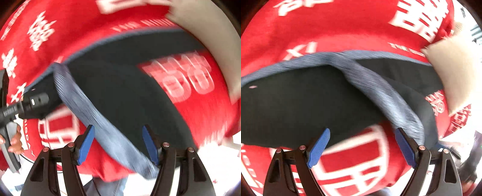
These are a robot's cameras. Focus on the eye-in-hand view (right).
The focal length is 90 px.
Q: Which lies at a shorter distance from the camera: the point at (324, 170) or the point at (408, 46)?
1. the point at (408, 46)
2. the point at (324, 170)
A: 2
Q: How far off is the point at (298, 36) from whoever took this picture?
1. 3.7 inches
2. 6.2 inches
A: 2
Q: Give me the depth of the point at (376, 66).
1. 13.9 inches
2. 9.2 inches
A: 2
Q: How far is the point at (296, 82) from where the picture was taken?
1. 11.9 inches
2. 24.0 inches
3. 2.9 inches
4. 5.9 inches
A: 4
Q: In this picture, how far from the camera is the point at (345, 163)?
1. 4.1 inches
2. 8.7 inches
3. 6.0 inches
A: 3
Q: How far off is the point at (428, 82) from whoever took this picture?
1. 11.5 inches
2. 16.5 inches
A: 1
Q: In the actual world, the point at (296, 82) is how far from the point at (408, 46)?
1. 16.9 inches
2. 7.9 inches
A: 1
